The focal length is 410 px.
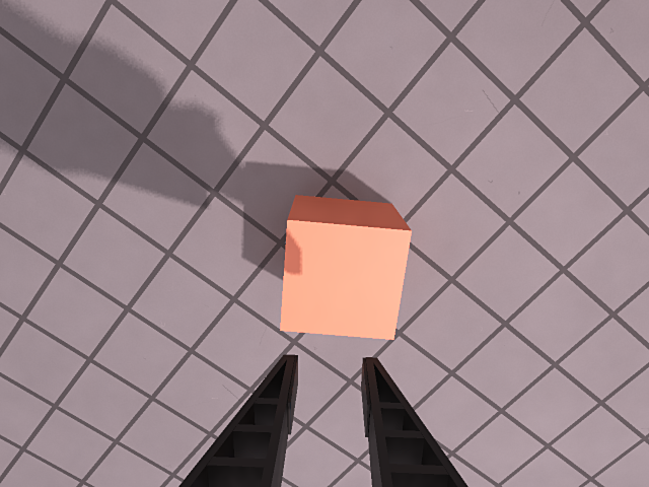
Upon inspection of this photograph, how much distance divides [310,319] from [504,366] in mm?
147

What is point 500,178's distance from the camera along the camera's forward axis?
225 millimetres

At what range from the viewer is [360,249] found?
18.1 cm

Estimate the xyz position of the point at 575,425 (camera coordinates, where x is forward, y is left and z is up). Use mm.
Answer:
(277, -169, -123)

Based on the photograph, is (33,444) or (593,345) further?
(33,444)

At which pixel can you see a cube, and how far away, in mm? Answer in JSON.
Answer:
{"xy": [344, 267], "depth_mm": 184}

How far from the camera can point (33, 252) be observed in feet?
0.78

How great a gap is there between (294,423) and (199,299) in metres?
0.11

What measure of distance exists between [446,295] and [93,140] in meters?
0.22

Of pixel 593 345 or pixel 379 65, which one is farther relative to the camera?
pixel 593 345

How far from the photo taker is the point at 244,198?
0.23 m

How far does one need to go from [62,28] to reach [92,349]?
182 millimetres

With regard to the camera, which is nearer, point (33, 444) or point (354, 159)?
point (354, 159)

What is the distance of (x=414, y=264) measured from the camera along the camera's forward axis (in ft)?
0.79

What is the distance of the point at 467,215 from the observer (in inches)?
9.13

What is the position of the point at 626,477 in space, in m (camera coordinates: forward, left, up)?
(0.291, -0.214, -0.166)

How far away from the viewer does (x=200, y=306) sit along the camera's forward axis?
0.819ft

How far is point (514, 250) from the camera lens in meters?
0.24
